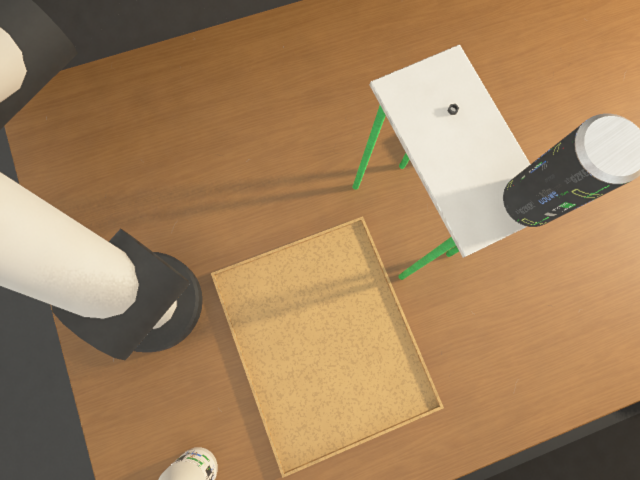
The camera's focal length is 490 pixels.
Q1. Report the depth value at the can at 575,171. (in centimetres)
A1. 35.1 centimetres

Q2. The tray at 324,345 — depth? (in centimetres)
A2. 71.6 centimetres

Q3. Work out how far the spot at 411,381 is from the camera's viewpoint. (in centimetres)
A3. 71.0 centimetres

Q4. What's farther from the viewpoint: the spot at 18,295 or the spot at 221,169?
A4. the spot at 18,295

